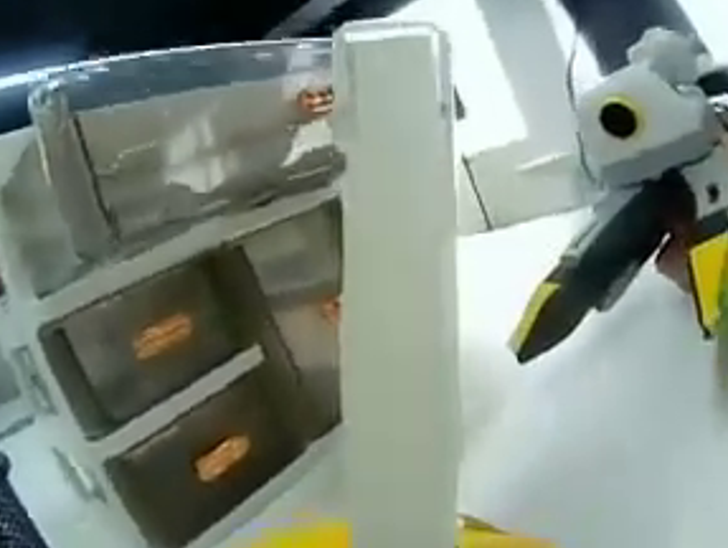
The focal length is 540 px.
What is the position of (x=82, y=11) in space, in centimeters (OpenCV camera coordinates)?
(-195.2, -175.5, 296.3)

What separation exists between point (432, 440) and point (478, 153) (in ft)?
16.003

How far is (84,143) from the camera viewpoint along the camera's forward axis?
143mm

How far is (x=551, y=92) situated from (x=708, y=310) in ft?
14.784

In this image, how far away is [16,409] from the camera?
6.044 ft

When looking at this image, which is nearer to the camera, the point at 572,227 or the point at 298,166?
the point at 298,166

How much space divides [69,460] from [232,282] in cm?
18.2

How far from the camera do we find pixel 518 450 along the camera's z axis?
234mm

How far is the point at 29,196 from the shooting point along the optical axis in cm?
21.7

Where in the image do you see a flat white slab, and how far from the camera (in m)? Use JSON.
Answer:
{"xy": [399, 386], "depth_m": 0.071}

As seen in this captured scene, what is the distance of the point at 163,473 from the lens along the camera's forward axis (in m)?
0.242

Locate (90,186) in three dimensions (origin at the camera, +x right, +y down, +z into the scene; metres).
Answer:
(-0.082, -0.026, 0.144)

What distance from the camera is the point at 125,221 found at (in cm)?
15.1

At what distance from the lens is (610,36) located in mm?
733

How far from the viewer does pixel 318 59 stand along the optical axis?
0.216 meters

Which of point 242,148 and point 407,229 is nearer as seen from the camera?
point 407,229

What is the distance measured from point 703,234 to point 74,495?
494 mm
